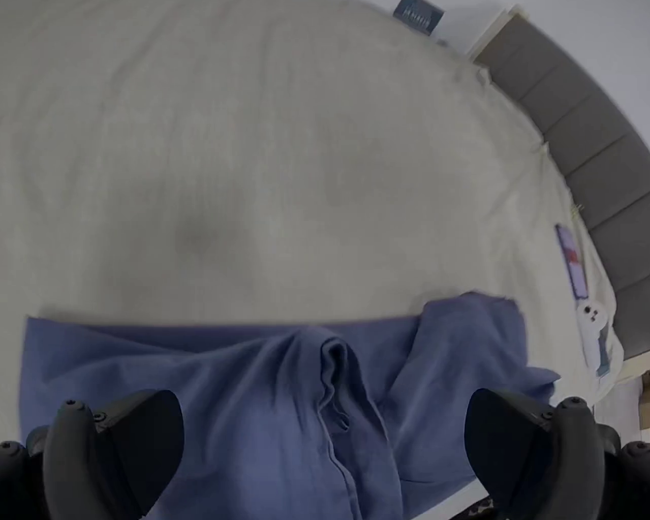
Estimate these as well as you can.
Which is closer: point (536, 340), point (524, 140)? Reply in plain English. -> Point (536, 340) is nearer.
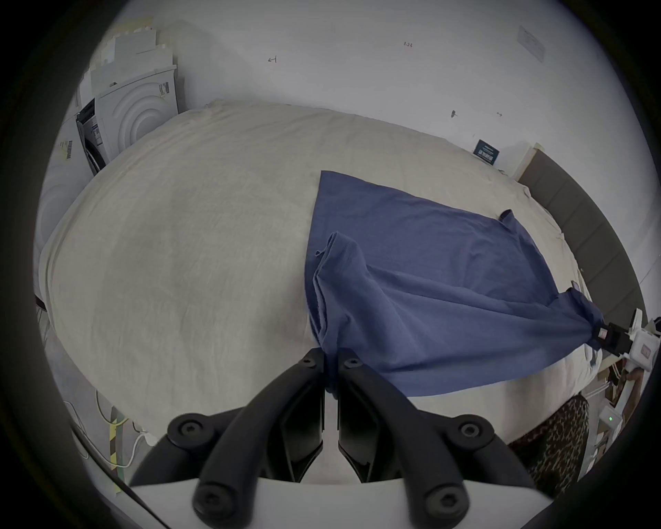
Which is closer: point (239, 182), point (217, 306)? Reply in plain English. -> Point (217, 306) is nearer.
